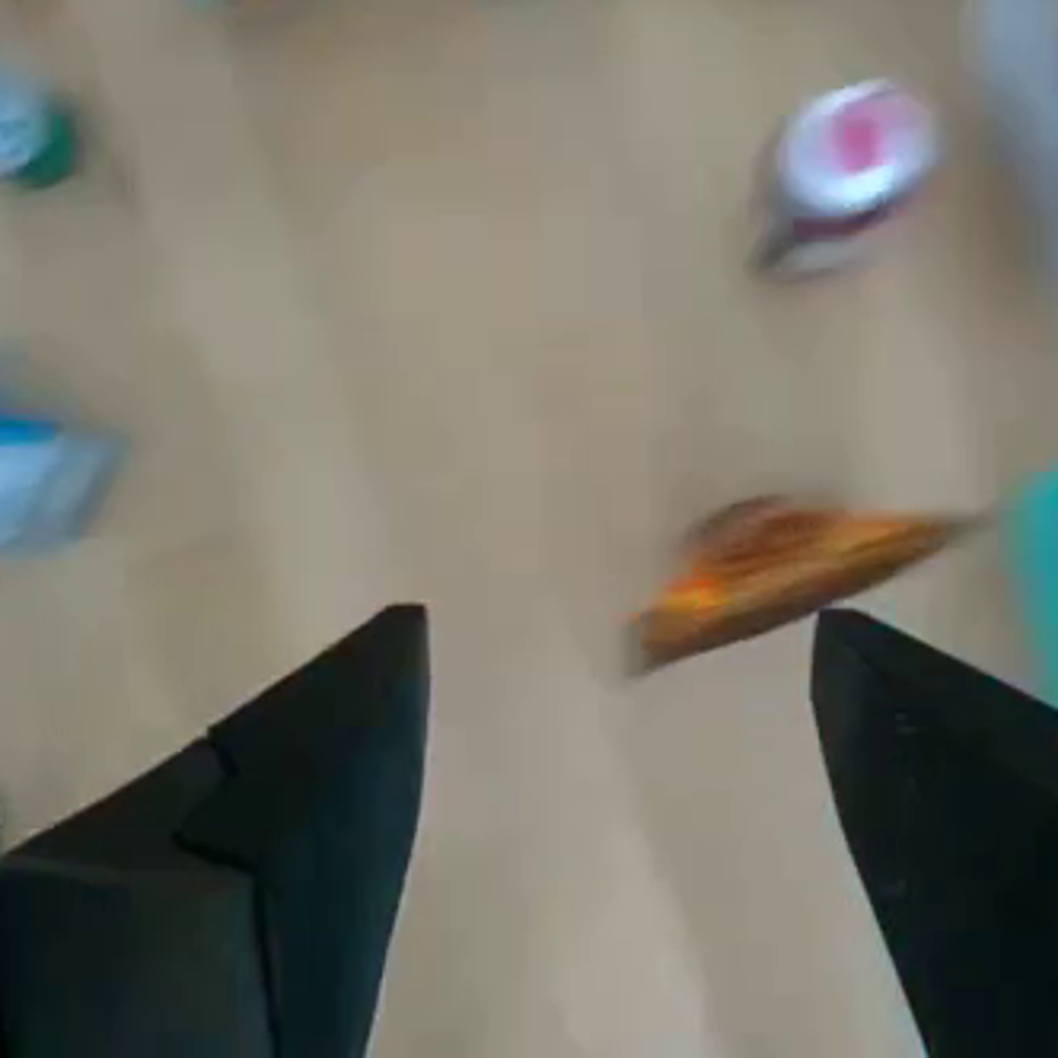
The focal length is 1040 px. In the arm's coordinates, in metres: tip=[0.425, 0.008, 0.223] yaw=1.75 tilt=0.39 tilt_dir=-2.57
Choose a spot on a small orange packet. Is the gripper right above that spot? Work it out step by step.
Small orange packet: at (775, 575)
Where the gripper would land: (675, 534)
Error right in the picture ≈ 0.025 m
Error up in the picture ≈ -0.003 m
Picture right, in the arm's axes = (cos(yaw), sin(yaw)) = (cos(1.75), sin(1.75)) = (-0.178, 0.984)
Picture up, in the arm's axes = (-sin(yaw), cos(yaw)) = (-0.984, -0.178)
Move = error right × picture right + error up × picture up = 0.025 × (-0.178, 0.984) + (-0.003) × (-0.984, -0.178) = (-0.001, 0.025) m
New position = tip + move = (0.425, 0.008) + (-0.001, 0.025) = (0.424, 0.033) m
Distance to move = √((-0.001)² + 0.025²) = 0.025 m
Lined up (within 0.02 m)? 0.025 ≥ 0.02, so no
